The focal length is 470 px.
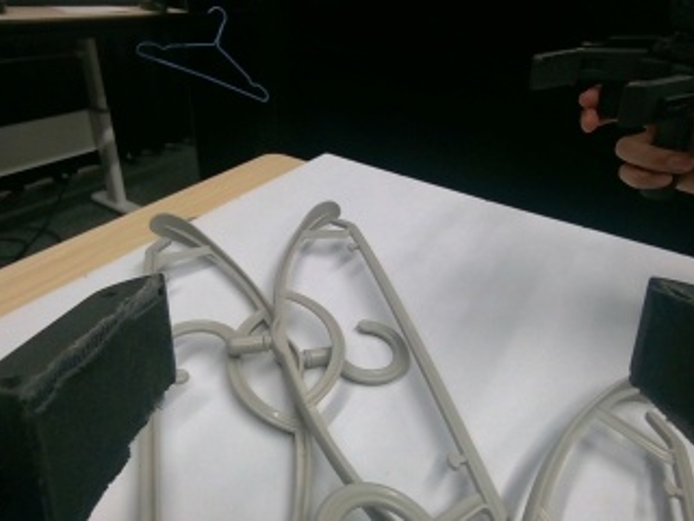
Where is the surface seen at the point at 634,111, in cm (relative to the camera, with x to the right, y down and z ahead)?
(16.3, -8.4, 26.0)

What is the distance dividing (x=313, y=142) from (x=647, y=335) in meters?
1.216

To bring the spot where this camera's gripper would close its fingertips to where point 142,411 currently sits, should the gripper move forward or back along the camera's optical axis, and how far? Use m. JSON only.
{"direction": "back", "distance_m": 0.034}

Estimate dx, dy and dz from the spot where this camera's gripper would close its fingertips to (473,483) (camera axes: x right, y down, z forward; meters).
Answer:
(0.060, 0.120, 0.154)

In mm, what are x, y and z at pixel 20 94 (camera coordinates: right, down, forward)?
(-1154, -588, 1687)

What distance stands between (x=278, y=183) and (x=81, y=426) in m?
0.563

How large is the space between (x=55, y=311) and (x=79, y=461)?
375 mm

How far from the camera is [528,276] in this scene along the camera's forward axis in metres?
0.476

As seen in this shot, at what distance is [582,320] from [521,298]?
0.056 metres

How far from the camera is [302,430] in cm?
29.6

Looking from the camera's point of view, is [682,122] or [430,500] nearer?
[430,500]

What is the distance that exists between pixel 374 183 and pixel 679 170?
35.6cm

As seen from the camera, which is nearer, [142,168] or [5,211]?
[5,211]

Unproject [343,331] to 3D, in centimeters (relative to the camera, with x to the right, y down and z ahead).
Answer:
(-0.2, 5.8, 38.7)

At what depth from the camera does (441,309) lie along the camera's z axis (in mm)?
421

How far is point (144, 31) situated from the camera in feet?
4.403

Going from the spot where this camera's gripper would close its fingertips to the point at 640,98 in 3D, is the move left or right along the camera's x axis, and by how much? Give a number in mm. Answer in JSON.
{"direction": "right", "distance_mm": 151}

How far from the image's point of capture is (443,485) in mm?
280

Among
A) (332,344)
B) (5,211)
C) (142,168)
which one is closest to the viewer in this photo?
(332,344)

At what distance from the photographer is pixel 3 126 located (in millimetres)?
1602

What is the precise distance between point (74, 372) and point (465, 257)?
1.527ft

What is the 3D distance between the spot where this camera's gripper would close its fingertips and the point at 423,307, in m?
0.316

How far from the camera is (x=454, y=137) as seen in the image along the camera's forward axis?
3.130 ft

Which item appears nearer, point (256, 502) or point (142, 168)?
point (256, 502)

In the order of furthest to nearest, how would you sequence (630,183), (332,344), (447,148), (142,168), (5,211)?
1. (142,168)
2. (5,211)
3. (447,148)
4. (630,183)
5. (332,344)

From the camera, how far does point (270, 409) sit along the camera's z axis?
1.006 feet

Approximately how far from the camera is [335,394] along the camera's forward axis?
1.088 ft
